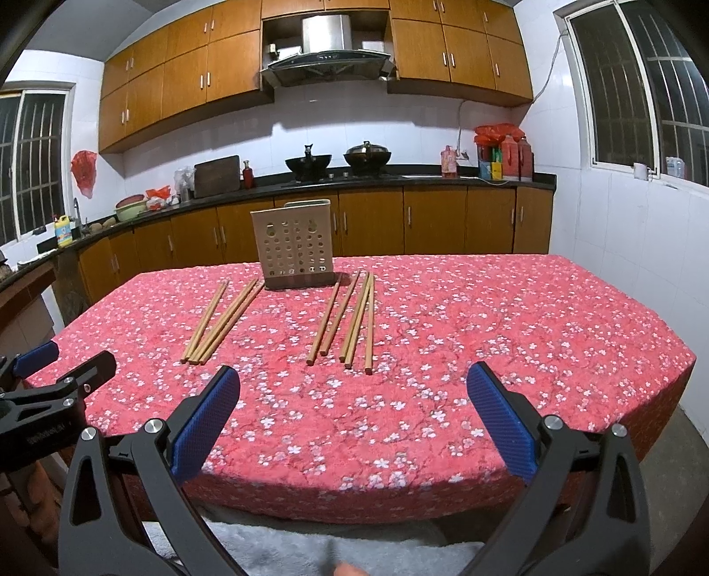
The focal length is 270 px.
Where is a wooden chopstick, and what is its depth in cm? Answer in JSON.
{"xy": [328, 310], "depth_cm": 38.1}
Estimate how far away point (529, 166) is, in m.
1.613
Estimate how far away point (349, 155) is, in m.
1.632
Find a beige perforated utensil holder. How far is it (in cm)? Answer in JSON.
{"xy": [294, 240], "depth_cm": 43.9}
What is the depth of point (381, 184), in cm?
147.4
